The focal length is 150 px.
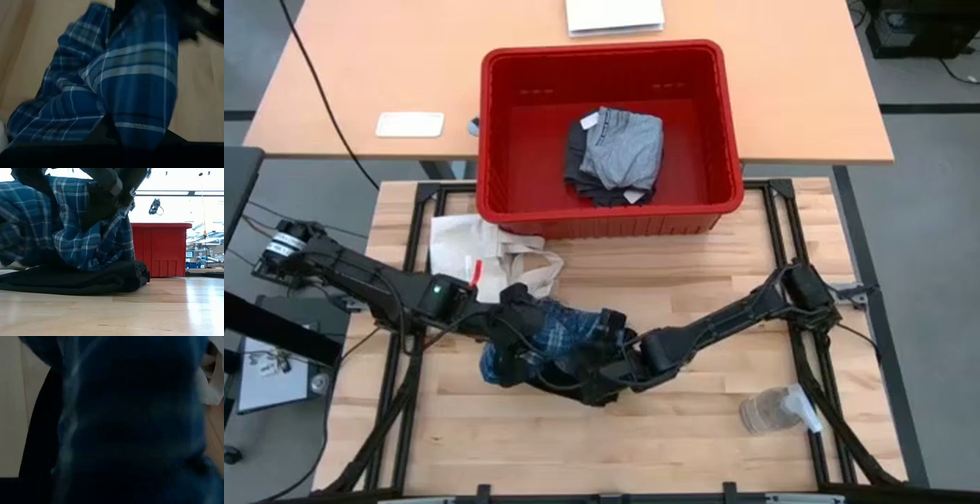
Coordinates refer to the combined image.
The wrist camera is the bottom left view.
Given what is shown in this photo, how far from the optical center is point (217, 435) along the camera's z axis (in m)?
0.275

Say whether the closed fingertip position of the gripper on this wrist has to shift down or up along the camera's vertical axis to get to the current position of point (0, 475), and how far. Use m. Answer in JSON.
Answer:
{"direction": "down", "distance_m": 0.043}

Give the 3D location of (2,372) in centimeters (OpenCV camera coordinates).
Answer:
(-15.4, -6.7, 20.2)

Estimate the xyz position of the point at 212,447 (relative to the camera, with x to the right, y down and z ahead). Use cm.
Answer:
(17.0, 4.7, 26.3)

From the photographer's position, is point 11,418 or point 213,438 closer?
point 11,418

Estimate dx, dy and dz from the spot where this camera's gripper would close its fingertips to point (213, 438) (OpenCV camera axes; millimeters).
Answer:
(171, 13, 161)

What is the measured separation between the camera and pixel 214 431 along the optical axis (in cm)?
27.8

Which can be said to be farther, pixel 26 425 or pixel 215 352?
pixel 215 352

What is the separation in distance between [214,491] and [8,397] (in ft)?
0.751

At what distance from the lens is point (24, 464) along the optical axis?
0.167 m

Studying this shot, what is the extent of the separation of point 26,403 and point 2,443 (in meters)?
0.058

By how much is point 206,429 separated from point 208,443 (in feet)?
0.078

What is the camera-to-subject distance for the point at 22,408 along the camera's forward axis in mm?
192

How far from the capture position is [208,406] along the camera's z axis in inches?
11.60

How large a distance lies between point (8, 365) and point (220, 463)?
364 mm

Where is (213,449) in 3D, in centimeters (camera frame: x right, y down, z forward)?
(17.0, 5.0, 26.2)

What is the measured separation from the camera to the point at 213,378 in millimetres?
278

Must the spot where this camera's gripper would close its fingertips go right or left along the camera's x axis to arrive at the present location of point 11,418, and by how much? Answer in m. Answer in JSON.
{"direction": "left", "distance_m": 0.133}

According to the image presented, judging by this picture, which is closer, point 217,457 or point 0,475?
point 0,475

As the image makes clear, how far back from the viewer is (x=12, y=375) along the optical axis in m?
0.204

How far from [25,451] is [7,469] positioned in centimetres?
2.8

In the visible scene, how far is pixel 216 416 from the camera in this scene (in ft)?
0.956

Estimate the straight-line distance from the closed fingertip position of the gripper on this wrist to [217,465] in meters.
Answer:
0.227

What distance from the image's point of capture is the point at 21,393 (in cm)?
19.9

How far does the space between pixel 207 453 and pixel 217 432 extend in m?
0.050
